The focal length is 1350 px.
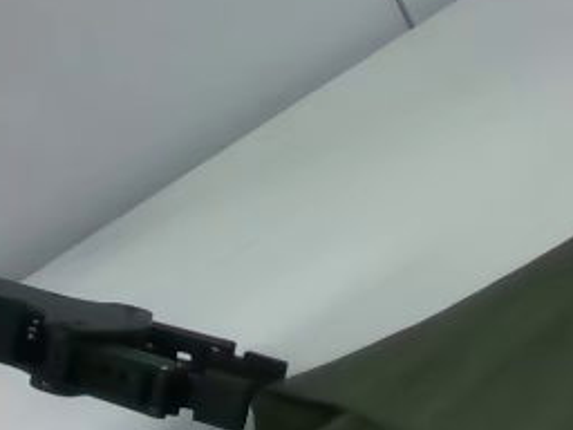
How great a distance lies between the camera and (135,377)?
499mm

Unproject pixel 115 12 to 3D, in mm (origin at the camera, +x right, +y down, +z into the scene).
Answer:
(-103, -122, 812)

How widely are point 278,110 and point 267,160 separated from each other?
87 mm

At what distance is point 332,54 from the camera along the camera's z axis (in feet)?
2.849

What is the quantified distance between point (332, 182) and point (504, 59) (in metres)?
0.117

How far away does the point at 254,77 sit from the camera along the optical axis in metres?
0.857

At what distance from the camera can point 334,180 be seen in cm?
71.0

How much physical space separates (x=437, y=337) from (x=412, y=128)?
0.717 ft

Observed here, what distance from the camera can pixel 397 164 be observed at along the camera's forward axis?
69.0 cm

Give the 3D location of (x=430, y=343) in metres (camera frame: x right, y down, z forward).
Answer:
(0.055, 0.049, 0.517)

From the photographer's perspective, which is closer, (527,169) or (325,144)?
(527,169)

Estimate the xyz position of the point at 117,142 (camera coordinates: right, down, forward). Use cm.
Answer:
(-10.6, -4.5, 84.2)

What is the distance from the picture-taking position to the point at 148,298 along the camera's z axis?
2.297 ft

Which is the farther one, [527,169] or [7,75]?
[7,75]

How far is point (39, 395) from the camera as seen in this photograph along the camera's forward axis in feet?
2.196

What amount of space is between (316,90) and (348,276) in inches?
10.18

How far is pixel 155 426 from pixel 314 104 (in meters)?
0.298

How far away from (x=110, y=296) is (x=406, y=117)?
18.7cm

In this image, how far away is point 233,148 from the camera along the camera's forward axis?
0.833 m

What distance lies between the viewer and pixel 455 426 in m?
0.470

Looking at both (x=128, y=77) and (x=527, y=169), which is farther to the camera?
(x=128, y=77)
